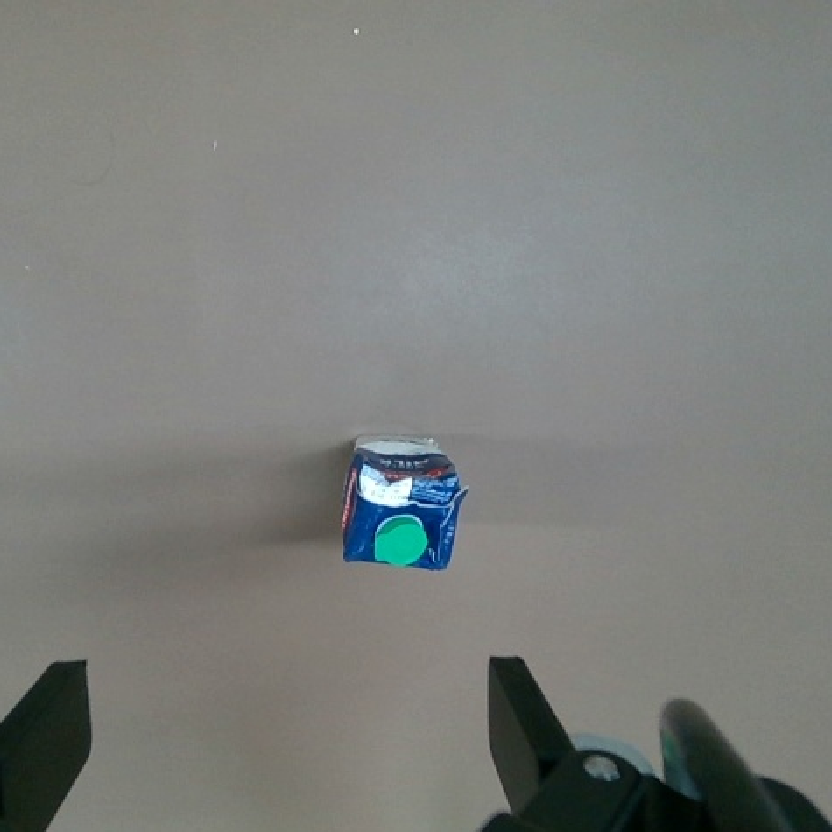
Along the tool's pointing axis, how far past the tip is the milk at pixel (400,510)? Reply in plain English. For the fingertips to be even with the milk at pixel (400,510), the arm must advance 10.3 in.
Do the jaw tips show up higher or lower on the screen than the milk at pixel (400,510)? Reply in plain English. The jaw tips are lower in the photo.
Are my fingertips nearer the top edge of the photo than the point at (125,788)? Yes.
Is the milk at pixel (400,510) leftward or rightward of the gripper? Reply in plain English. To line up with the milk at pixel (400,510), the gripper must shift right.
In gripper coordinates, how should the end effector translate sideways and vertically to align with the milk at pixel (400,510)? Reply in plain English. The sideways and vertical offset from the gripper's axis to the milk at pixel (400,510) is 2.2 in to the right and 1.0 in down.
